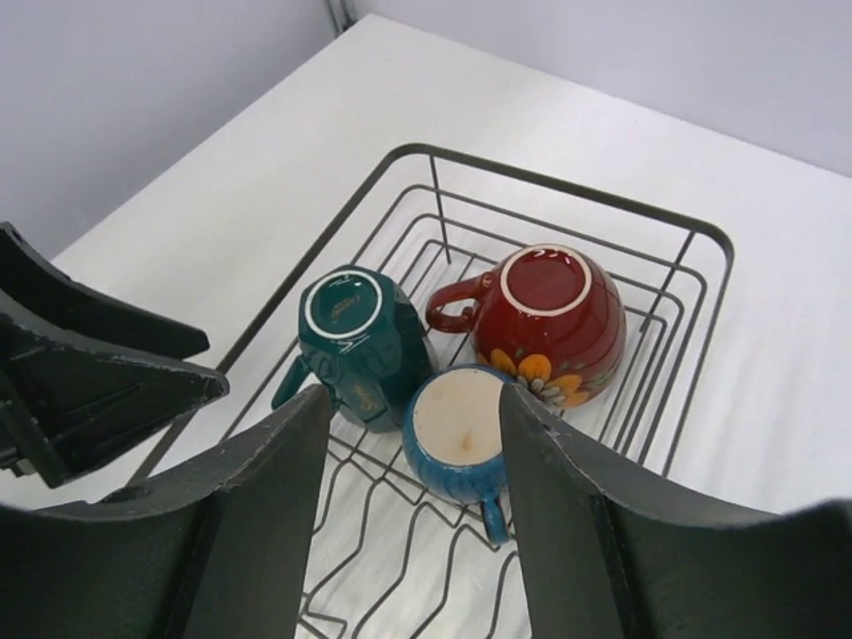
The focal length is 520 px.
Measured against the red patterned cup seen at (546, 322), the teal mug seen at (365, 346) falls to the left in the image.
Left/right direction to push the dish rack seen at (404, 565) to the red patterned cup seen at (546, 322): right.
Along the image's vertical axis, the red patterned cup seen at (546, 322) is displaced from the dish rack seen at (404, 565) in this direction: up.
